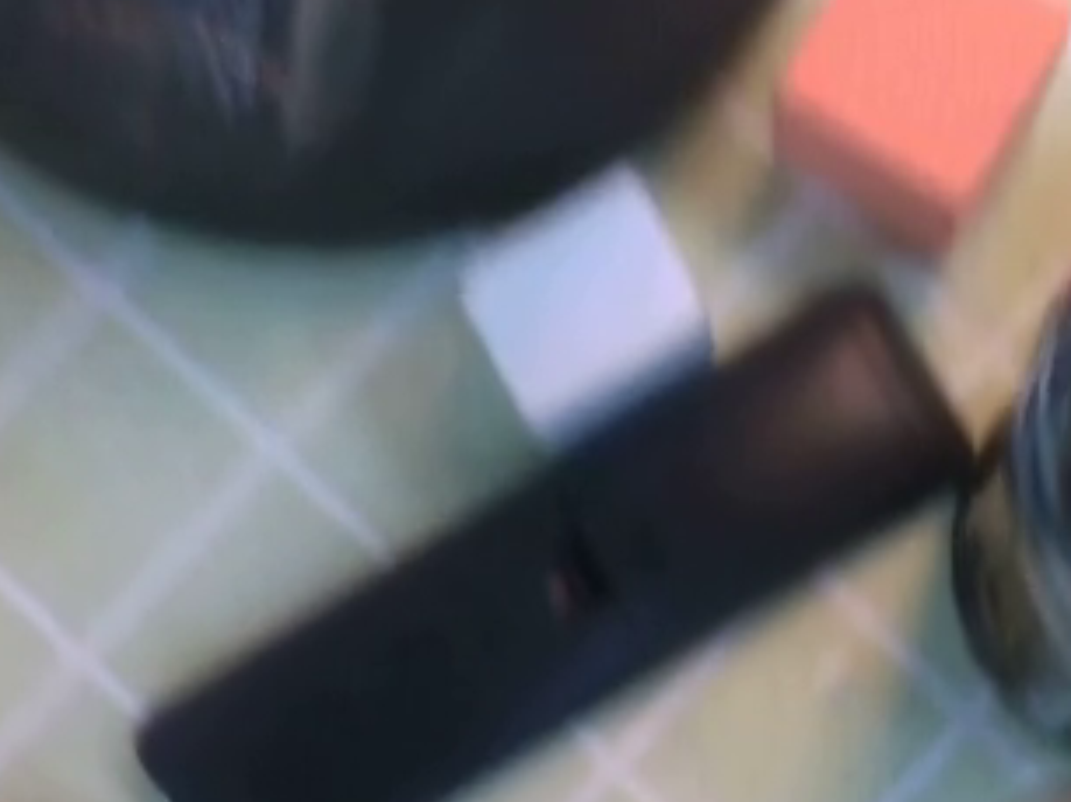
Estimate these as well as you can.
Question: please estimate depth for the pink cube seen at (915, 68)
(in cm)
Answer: I'd estimate 33.0 cm.

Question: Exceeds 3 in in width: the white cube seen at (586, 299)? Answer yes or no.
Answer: No.

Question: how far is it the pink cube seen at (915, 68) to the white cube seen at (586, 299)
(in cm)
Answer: They're about 6.3 cm apart.

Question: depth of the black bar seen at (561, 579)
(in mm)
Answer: Around 348 mm.

